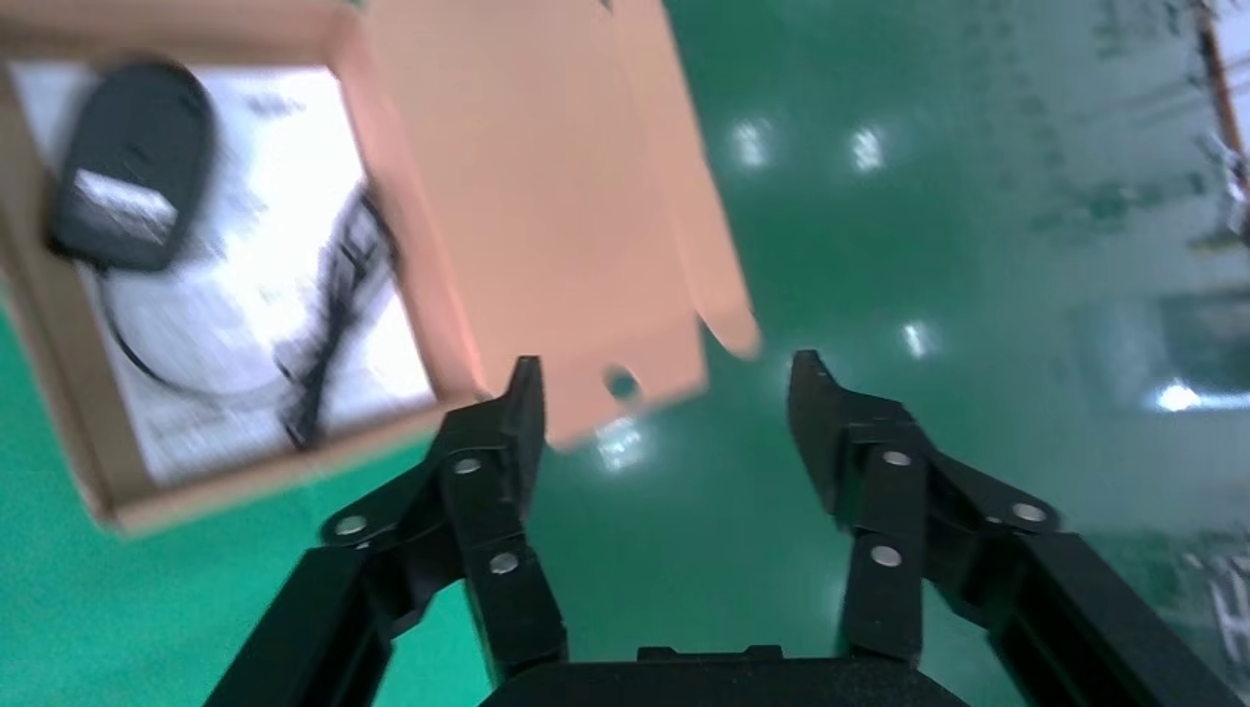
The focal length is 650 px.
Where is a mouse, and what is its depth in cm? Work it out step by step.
Location: (126, 148)
Endpoints: (99, 270), (176, 63)
Span in pixels = √((176 - 99)² + (270 - 63)²) = 221 px
Real span ≈ 10.6 cm
Distance = focal length × real span / span in pixels = 650 × 10.6 / 221 = 31.2 cm
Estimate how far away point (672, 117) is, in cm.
48.1
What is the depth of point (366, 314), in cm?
38.5
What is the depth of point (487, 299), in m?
0.377
